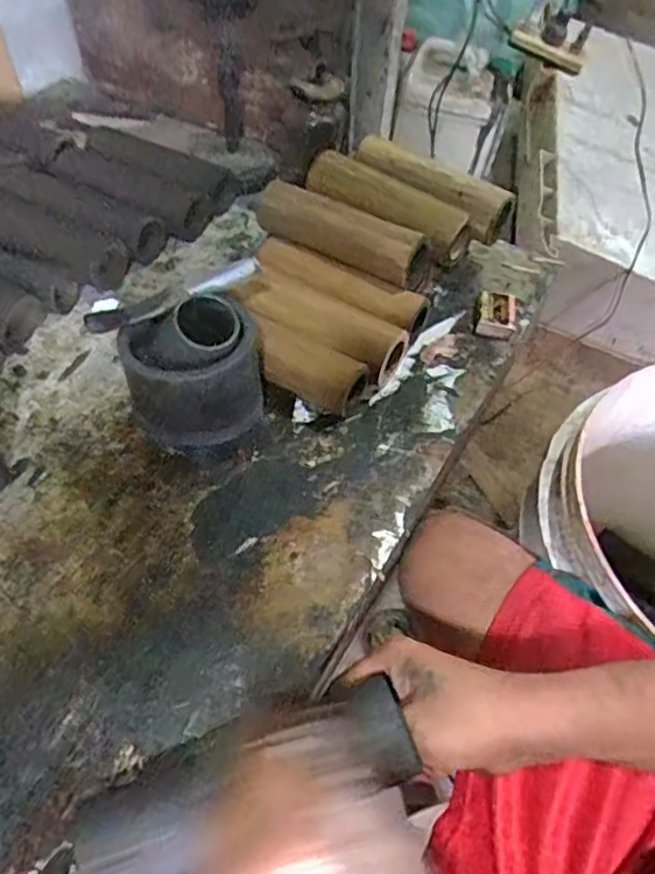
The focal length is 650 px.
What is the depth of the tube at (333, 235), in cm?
62.7
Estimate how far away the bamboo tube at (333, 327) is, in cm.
60.8
